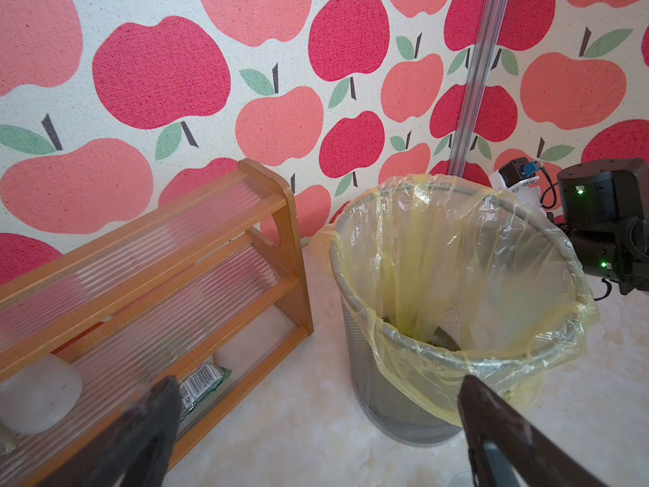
Judging by the camera view, is the bin near 364,393 farther away than 62 centimeters from the gripper's fingertips, straight-line?
Answer:
No.
Looking through the camera, how would the rack near 294,261 have to move, left/right, up/down and forward/back, to end up at the bin near 364,393?
Answer:
Right 9.9 centimeters / down 17.3 centimeters / back 0.4 centimeters.
